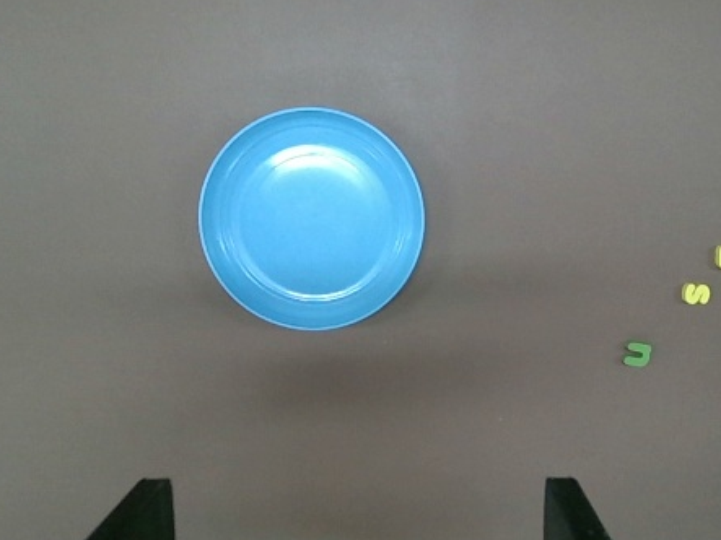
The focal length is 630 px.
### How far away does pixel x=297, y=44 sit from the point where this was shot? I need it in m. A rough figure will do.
Maybe 0.56 meters.

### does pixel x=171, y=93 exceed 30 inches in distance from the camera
No

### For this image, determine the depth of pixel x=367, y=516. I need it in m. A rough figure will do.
Roughly 0.63 meters from the viewpoint.

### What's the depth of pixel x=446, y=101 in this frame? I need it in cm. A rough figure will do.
About 56 centimeters.

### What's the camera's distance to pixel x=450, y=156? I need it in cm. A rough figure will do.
About 57 centimeters.

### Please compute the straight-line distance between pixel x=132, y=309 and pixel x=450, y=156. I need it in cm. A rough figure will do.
~33 centimeters

